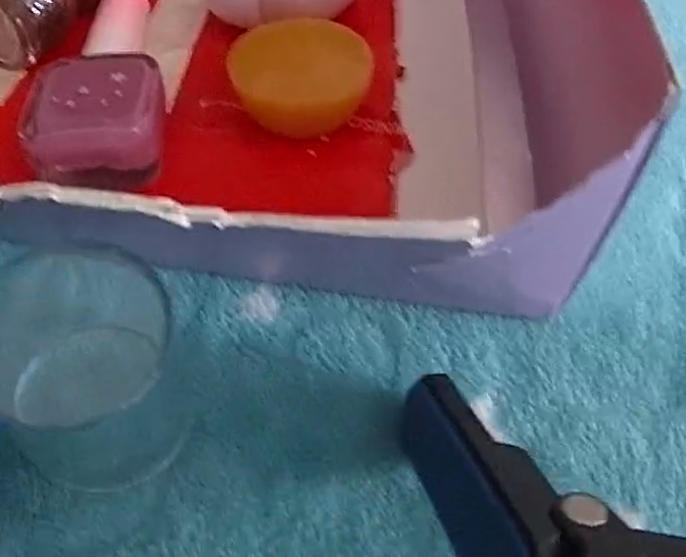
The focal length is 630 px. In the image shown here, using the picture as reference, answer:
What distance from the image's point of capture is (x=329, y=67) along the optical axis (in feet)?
0.501

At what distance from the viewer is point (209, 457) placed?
0.389 feet

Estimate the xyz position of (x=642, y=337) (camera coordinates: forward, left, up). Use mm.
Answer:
(139, -73, -15)

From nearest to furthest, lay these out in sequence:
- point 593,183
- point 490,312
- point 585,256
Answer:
point 593,183
point 585,256
point 490,312

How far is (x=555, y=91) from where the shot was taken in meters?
0.153

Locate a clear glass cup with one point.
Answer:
[82, 361]

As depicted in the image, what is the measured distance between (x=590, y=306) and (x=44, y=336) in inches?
4.69

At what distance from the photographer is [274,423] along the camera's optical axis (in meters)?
0.124

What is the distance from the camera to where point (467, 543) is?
0.089 m

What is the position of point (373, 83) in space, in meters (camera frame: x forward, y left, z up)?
(0.173, -0.010, 0.055)

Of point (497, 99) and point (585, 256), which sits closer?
point (585, 256)

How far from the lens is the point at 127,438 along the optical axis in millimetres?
98

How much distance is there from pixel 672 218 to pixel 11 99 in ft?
0.653

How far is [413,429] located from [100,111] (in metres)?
0.102

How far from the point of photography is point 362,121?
164mm

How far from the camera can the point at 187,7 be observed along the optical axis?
0.195m

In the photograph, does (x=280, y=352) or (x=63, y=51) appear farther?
(x=63, y=51)

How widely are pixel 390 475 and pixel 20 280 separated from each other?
0.259 feet
